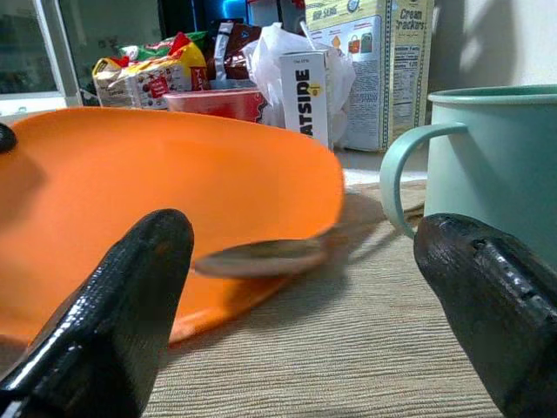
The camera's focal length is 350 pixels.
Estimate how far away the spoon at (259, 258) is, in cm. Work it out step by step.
Actual size: about 1.5 cm
Edges: (258, 242), (262, 277)
Size in the image = sqrt((262 - 258)^2 + (277 - 242)^2) = 35 px
Depth = focal length * actual size / size in the image = 350 * 1.5 / 35 = 15.0 cm
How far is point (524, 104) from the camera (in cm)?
12.7
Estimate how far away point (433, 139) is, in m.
0.165
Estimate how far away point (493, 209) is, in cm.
14.7
